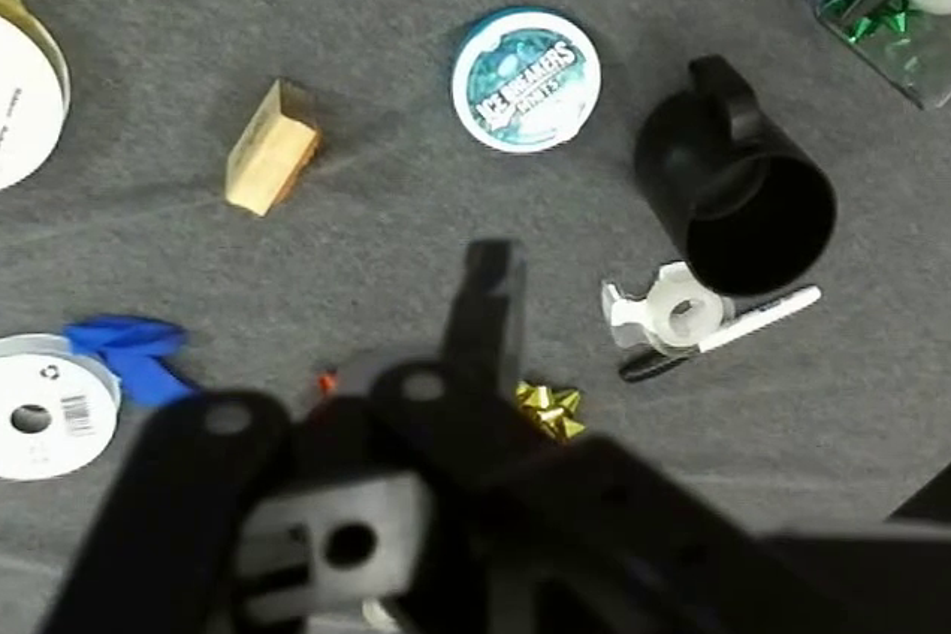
Query: Image-space vertical direction needed to move the small light-wood block at (275,144) onto the white ribbon spool at (30,413): up or down?
Result: Down
Query: what sideways direction should the small light-wood block at (275,144) move in to be centred in the image horizontally?
Result: Right
Query: To place the white ribbon spool at (30,413) at the round mint tin at (528,59), which direction across the image would it travel, left or right?
Result: Right
Query: Suppose the fingers open to 20 cm. Is the round mint tin at (528,59) too wide to slip between them? (Y/N)
Result: N
